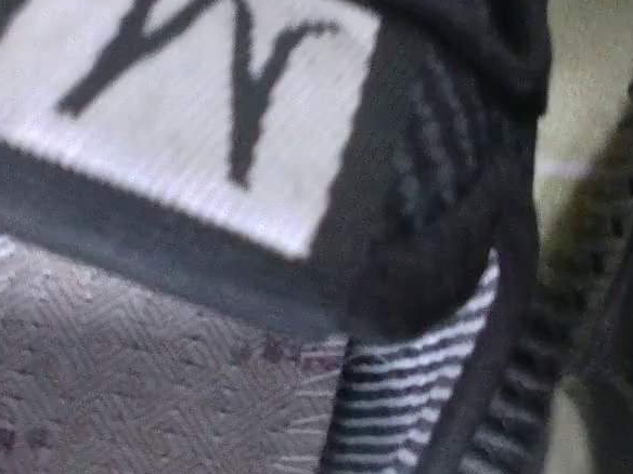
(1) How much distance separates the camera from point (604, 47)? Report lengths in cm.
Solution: About 18.5 cm
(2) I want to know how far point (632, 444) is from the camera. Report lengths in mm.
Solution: About 104 mm
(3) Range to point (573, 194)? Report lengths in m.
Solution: About 0.191 m
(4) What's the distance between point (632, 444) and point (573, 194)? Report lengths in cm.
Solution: About 9.3 cm
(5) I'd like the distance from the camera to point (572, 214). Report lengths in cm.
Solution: About 19.0 cm
